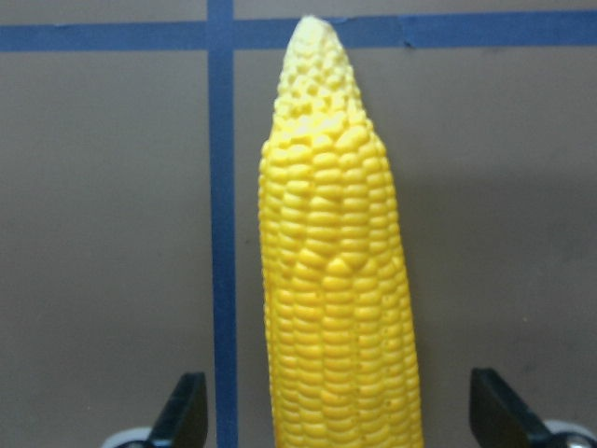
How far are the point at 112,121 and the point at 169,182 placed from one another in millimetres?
33

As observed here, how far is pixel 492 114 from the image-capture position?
0.14 m

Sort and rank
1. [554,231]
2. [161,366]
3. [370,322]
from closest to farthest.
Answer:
[370,322]
[554,231]
[161,366]

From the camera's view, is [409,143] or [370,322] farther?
[409,143]

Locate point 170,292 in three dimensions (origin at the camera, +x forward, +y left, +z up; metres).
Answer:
(0.179, 0.055, -0.029)

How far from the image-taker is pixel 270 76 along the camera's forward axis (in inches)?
6.00

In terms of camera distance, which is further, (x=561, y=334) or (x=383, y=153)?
(x=561, y=334)

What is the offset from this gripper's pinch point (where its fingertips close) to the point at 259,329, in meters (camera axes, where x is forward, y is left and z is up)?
(0.013, 0.029, 0.016)

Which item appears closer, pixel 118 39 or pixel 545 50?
pixel 545 50

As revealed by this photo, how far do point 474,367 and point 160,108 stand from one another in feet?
0.50

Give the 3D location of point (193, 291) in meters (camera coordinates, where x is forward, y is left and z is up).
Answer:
(0.177, 0.045, -0.028)

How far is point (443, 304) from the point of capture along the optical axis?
156mm

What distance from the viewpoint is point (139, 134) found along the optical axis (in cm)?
16.8

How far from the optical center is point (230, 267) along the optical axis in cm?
17.1

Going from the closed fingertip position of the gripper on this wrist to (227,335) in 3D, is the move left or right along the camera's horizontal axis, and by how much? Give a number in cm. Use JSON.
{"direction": "left", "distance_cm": 4.3}

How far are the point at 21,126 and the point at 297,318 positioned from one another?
0.14 metres

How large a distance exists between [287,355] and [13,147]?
5.81 inches

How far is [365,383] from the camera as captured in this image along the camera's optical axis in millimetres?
120

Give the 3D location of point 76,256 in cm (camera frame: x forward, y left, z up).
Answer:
(18.5, 9.7, -1.4)

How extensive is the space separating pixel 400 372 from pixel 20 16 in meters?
0.19

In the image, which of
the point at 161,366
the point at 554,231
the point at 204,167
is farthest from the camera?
the point at 161,366

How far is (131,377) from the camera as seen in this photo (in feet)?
0.63

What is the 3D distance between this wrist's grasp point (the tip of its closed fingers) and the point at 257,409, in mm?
42

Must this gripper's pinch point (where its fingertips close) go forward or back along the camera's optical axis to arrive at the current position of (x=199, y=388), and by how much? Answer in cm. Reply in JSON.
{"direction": "back", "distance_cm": 2.4}

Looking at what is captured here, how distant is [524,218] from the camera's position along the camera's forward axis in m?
0.14

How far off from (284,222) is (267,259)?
0.02 m

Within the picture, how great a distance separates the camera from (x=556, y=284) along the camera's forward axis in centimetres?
14.6
